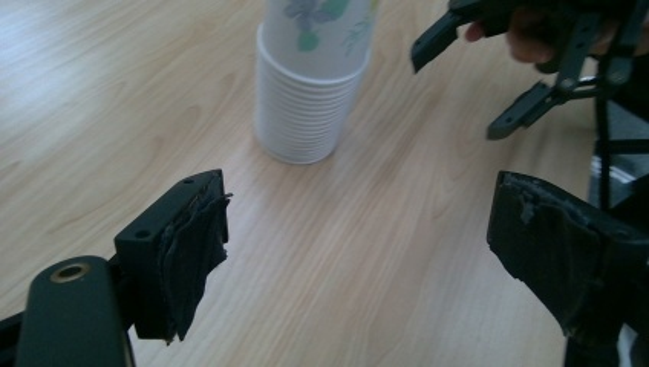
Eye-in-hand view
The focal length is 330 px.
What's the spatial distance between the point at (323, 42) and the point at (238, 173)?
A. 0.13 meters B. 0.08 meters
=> A. 0.13 meters
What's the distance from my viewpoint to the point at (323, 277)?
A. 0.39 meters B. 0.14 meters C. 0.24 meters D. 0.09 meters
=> C. 0.24 meters
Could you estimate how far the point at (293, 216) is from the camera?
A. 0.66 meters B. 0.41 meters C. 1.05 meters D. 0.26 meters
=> D. 0.26 meters
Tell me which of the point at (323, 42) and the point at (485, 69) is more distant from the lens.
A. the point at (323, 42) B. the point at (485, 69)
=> B. the point at (485, 69)
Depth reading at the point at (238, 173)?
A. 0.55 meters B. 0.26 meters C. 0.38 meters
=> B. 0.26 meters
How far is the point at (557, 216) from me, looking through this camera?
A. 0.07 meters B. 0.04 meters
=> A. 0.07 meters
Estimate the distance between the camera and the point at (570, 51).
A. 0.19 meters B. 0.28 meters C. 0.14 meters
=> A. 0.19 meters
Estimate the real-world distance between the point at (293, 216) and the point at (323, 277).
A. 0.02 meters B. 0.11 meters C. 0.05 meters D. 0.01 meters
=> C. 0.05 meters
